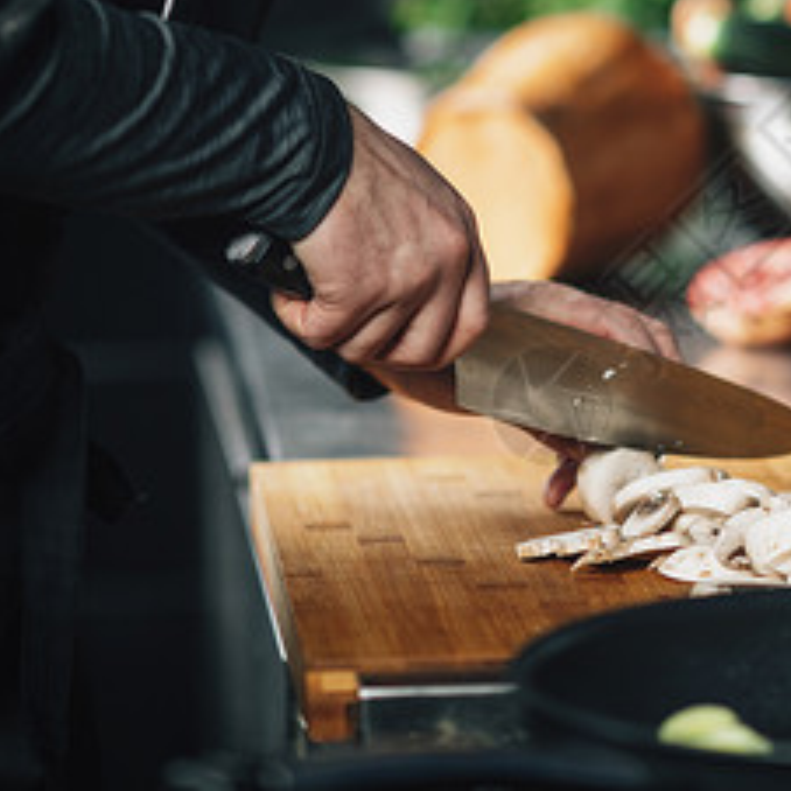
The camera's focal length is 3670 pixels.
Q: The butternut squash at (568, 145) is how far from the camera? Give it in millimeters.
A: 2359 mm.
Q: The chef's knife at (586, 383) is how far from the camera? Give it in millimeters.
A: 1724 mm.
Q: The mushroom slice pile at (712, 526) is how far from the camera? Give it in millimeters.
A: 1651 mm.
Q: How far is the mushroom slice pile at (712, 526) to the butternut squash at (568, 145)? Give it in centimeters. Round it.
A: 74 cm.
